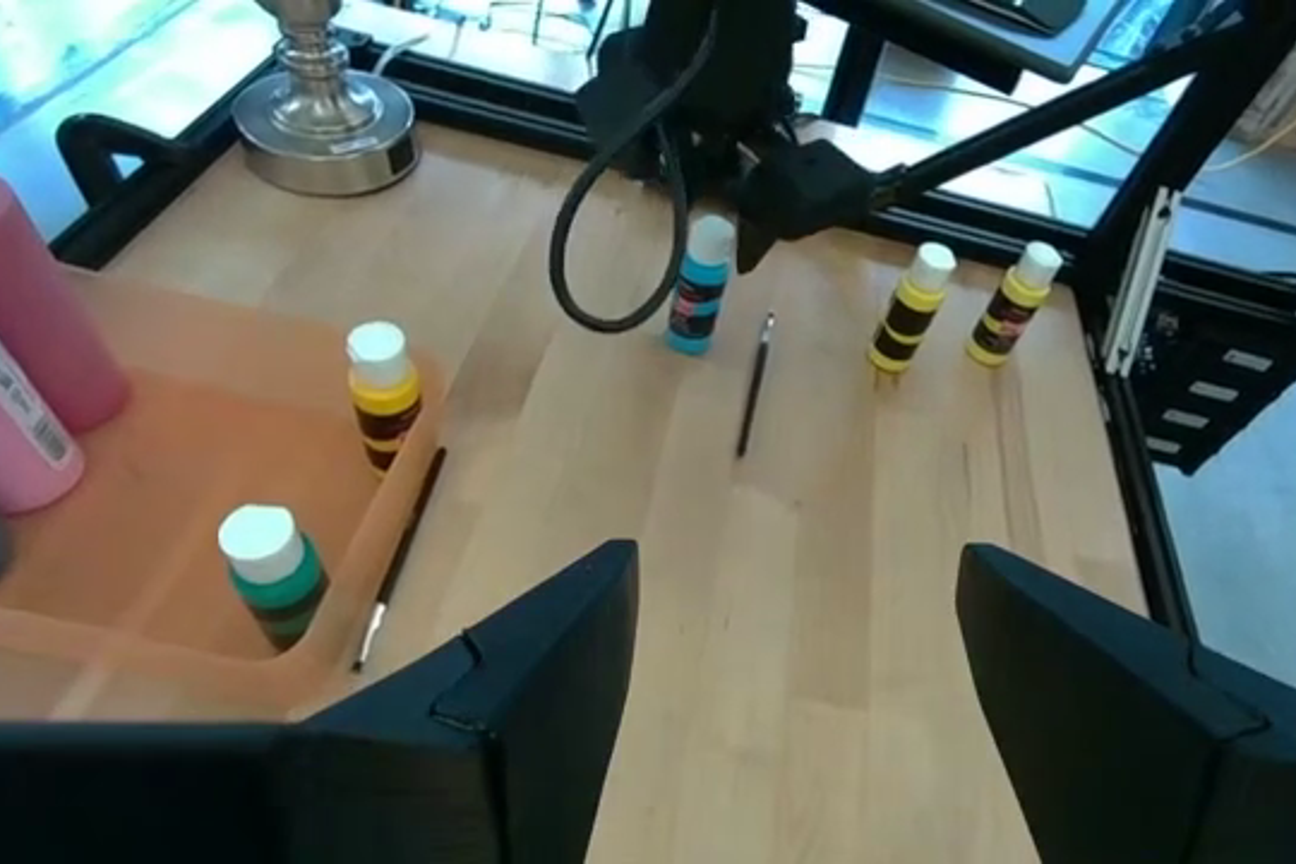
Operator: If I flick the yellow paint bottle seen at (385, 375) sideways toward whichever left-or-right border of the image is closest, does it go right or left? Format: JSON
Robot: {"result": "left"}
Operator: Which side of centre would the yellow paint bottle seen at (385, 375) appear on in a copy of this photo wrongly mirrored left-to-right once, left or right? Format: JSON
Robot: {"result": "right"}
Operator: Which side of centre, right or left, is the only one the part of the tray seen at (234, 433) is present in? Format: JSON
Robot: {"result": "left"}
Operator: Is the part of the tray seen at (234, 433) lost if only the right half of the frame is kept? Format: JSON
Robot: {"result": "yes"}
